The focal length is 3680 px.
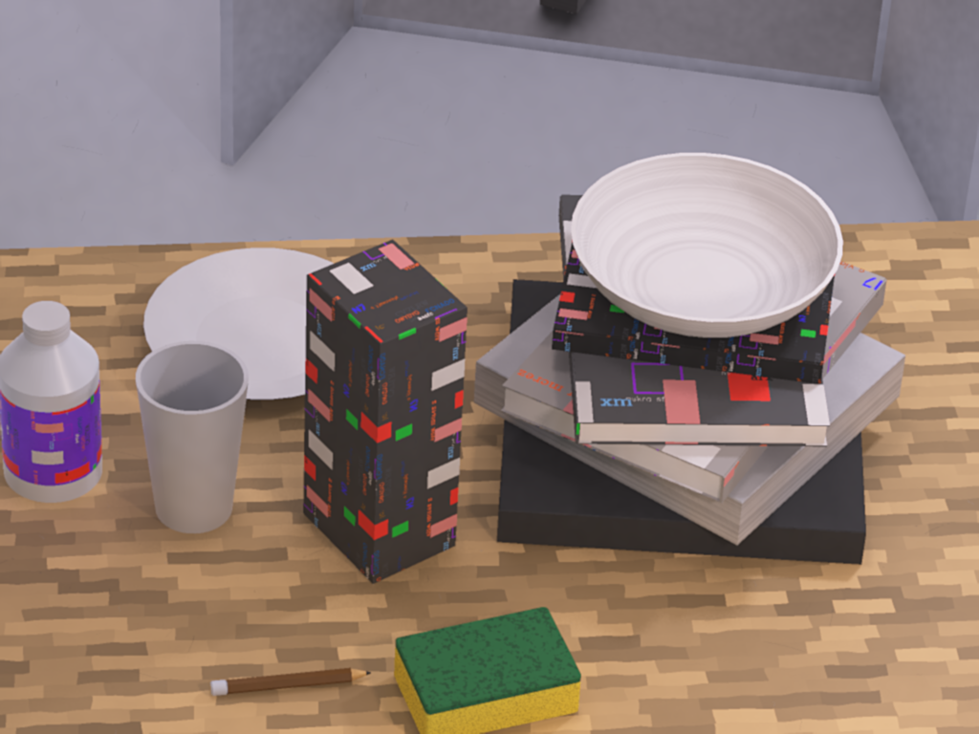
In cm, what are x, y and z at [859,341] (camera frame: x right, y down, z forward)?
(24.8, -1.7, 246.4)

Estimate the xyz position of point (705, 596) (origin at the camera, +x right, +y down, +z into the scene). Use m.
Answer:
(0.139, 0.148, 2.367)

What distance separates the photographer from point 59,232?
3664mm

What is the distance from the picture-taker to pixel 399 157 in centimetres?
378.3

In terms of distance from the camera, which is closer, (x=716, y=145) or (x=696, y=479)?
(x=696, y=479)

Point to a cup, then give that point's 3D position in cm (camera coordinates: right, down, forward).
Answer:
(192, 431), at (-18.8, 4.1, 232.2)

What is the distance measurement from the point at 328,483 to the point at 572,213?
27.2 centimetres

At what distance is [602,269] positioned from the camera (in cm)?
239.3

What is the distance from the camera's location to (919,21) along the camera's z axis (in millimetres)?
3733

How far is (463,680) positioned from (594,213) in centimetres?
34.3

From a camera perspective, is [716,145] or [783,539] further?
[716,145]

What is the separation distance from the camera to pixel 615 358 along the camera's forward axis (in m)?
2.376

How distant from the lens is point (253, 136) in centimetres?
378.3

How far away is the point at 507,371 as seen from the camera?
2.425 metres

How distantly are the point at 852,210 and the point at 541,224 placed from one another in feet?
1.050

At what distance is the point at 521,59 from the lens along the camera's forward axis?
12.870ft

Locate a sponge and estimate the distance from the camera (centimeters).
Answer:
[488,674], 225.8 centimeters

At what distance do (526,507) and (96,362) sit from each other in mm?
293

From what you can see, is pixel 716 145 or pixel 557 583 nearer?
pixel 557 583
